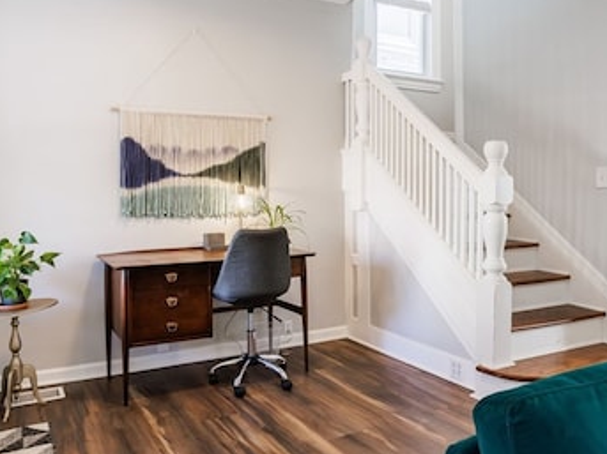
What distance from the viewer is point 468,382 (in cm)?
328

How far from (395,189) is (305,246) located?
820mm

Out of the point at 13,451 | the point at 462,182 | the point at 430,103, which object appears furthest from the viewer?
the point at 430,103

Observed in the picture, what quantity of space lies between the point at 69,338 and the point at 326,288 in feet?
5.87

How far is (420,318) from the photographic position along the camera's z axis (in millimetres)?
3652

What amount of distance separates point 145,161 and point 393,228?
1683 millimetres

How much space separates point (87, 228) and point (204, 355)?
1142mm

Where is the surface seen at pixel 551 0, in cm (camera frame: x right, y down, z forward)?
(174, -159, 384)

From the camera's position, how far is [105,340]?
140 inches

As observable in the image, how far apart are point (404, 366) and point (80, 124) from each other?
253 centimetres

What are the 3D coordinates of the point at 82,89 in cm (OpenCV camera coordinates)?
(-134, -84, 345)

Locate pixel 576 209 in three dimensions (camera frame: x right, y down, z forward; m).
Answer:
(1.84, -0.12, 3.78)

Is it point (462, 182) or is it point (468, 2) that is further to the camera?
point (468, 2)

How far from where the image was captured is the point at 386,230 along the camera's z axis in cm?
391

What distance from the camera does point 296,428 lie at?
2808mm

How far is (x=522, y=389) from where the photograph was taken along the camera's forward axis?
870mm

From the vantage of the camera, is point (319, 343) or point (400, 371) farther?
point (319, 343)

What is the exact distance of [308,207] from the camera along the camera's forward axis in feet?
13.7

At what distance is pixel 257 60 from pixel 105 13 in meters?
1.04

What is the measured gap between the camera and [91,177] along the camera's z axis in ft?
11.5

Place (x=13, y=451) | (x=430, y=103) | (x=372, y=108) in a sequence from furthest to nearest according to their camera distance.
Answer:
(x=430, y=103)
(x=372, y=108)
(x=13, y=451)

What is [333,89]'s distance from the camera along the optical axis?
14.0 feet
